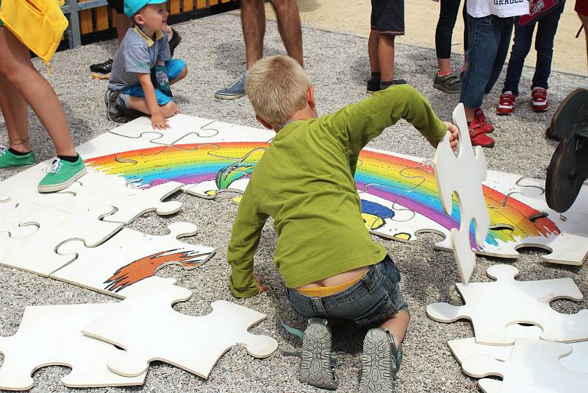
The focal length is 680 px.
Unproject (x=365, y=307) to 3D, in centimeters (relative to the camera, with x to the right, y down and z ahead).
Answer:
(25, 39, 236)

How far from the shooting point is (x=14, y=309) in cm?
277

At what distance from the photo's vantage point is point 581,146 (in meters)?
3.19

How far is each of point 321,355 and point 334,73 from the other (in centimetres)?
362

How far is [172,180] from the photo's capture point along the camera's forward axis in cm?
380

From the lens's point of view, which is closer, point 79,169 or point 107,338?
point 107,338

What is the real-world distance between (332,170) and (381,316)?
0.56m

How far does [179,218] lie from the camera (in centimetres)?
346

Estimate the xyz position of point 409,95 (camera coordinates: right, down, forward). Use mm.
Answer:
(403, -354, 2373)

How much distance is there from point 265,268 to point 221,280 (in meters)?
0.21

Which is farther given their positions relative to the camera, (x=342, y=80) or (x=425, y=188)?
(x=342, y=80)

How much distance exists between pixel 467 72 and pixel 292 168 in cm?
225

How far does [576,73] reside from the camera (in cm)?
573

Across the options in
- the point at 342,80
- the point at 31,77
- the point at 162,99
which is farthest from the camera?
the point at 342,80

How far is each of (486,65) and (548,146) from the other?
685 mm

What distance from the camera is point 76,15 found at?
619 cm

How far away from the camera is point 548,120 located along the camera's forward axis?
15.5 ft

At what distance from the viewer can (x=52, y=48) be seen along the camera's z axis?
3588 mm

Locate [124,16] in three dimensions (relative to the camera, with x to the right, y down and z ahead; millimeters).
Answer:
(-1355, -1438, 5422)

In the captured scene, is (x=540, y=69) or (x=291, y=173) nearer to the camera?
(x=291, y=173)

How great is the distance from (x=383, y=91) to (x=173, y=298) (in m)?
1.17

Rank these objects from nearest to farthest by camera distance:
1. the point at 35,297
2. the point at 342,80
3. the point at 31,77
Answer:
the point at 35,297, the point at 31,77, the point at 342,80

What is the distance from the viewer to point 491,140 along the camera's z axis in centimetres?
430
